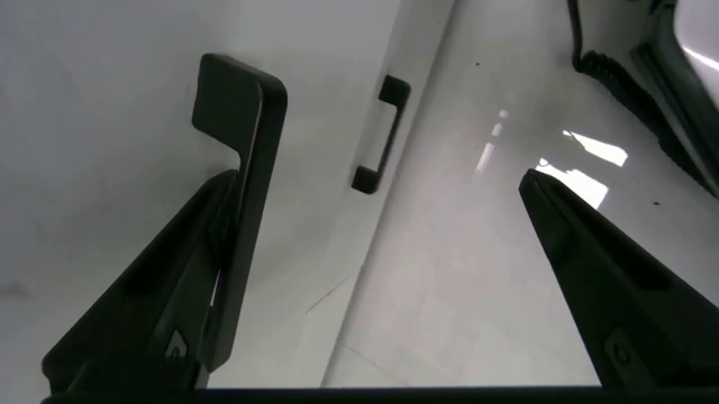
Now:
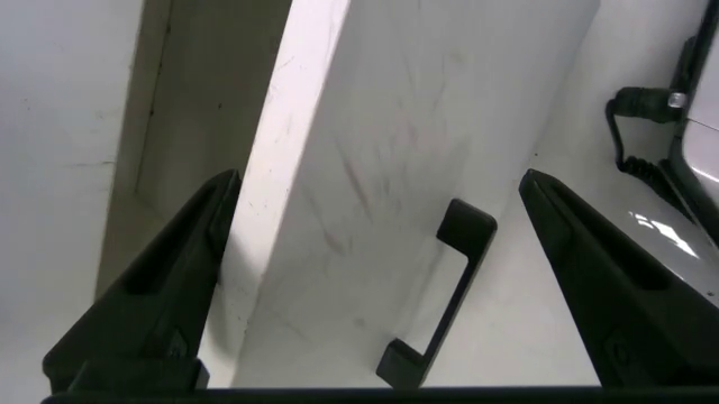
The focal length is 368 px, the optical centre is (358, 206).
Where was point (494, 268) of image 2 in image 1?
[436, 200]
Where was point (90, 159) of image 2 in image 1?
out of view
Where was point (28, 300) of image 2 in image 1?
out of view
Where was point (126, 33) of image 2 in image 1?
out of view
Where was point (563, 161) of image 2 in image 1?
[507, 66]
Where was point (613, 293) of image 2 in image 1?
on the gripper
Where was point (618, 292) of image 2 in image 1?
on the gripper
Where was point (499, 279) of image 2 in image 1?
[441, 212]
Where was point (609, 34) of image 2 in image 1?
out of view
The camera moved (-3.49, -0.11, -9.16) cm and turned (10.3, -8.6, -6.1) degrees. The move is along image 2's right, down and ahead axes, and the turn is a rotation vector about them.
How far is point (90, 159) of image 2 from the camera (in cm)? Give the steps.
Same point in image 1: out of view, so can't triangulate
Estimated depth ~ 12.4 cm
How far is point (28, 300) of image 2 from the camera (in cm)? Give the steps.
Same point in image 1: out of view, so can't triangulate
Estimated depth ~ 12.8 cm
